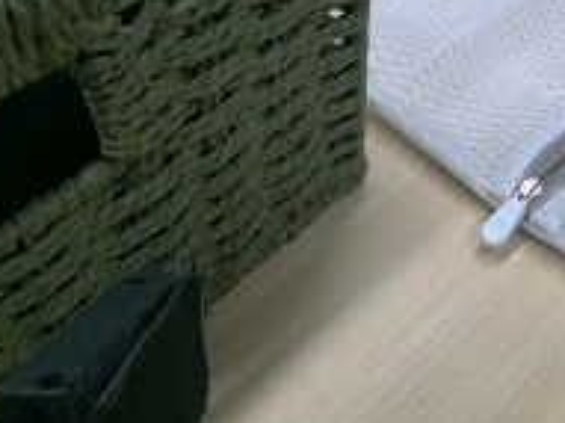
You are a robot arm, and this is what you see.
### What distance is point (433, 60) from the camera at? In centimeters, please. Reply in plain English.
Point (433, 60) has a depth from the camera of 28.0 centimeters.

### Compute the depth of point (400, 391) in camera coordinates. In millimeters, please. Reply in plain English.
In this image, the depth of point (400, 391) is roughly 188 millimeters.

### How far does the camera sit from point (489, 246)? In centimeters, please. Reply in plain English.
The estimated depth of point (489, 246) from the camera is 22.0 centimeters.

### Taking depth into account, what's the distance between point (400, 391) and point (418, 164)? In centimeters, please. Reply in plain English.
The direct distance between point (400, 391) and point (418, 164) works out to 9.6 centimeters.

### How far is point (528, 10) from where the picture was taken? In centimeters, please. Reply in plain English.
The depth of point (528, 10) is 30.7 centimeters.

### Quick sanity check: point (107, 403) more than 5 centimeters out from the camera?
yes

